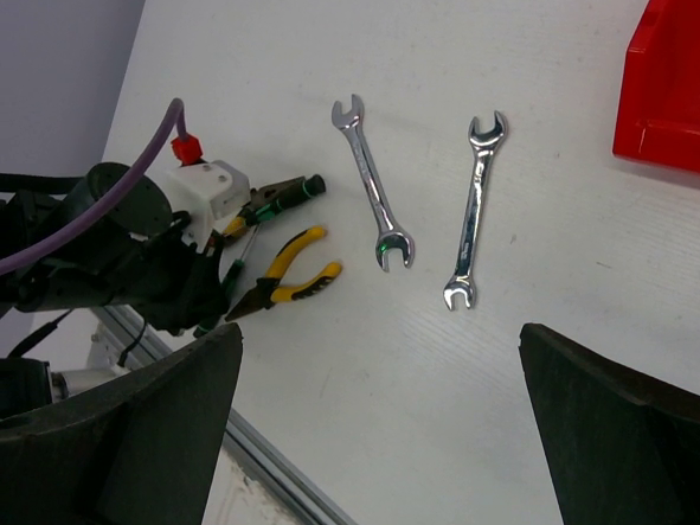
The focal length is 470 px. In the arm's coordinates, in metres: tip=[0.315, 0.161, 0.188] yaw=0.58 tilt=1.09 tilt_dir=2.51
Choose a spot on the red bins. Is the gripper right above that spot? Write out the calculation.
Red bins: pixel (699, 81)
Going straight down, the gripper lands at: (547, 329)
Error right in the picture ≈ 0.099 m
Error up in the picture ≈ 0.144 m
Picture right, in the arm's axes = (cos(yaw), sin(yaw)) = (cos(0.58), sin(0.58)) = (0.836, 0.548)
Picture up, in the arm's axes = (-sin(yaw), cos(yaw)) = (-0.548, 0.836)
Move = error right · picture right + error up · picture up = 0.099 · (0.836, 0.548) + 0.144 · (-0.548, 0.836) = (0.004, 0.175) m
New position = tip + move = (0.315, 0.161) + (0.004, 0.175) = (0.319, 0.336) m
Distance to move = √(0.004² + 0.175²) = 0.175 m
Lined up (within 0.02 m)? 0.175 ≥ 0.02, so no
